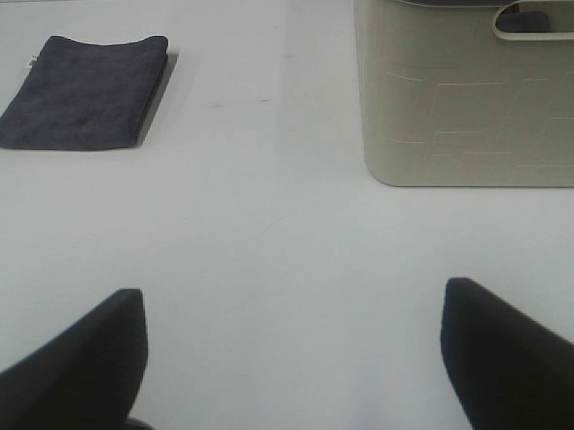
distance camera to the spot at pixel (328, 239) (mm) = 425
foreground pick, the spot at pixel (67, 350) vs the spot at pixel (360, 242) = spot at pixel (67, 350)
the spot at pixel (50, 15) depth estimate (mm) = 667
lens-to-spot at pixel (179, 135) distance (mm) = 512
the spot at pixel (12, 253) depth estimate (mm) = 431
